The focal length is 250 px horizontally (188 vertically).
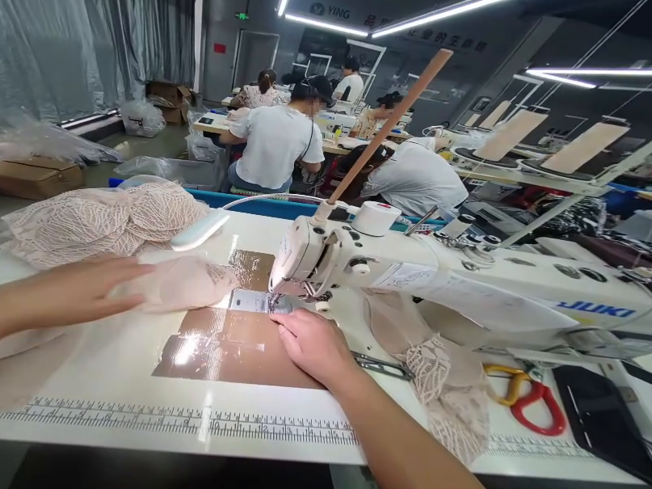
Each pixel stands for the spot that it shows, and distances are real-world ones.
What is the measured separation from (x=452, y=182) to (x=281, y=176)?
978mm

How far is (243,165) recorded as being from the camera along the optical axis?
1.123m

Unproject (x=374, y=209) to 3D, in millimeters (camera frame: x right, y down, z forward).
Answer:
(48, -50, 287)

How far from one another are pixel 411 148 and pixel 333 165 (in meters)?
0.525

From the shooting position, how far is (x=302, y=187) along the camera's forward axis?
2129mm

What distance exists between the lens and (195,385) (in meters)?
0.272

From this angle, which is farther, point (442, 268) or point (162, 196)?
point (162, 196)

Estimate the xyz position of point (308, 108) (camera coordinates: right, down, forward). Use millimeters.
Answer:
(-75, -795, 1084)

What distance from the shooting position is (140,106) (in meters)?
2.115

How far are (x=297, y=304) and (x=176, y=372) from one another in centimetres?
20.8

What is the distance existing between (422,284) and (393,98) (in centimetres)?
226.1

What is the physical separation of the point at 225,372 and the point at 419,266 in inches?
10.89

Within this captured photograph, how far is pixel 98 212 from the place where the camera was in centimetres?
31.8

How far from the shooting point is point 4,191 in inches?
40.83

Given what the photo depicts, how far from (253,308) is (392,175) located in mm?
1350

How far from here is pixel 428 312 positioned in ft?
1.653

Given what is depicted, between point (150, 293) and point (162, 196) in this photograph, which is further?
point (162, 196)

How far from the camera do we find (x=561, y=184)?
2.005 feet

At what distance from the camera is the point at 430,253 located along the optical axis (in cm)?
30.2

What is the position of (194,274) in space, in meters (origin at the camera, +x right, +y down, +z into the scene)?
(-0.221, 0.068, 0.389)
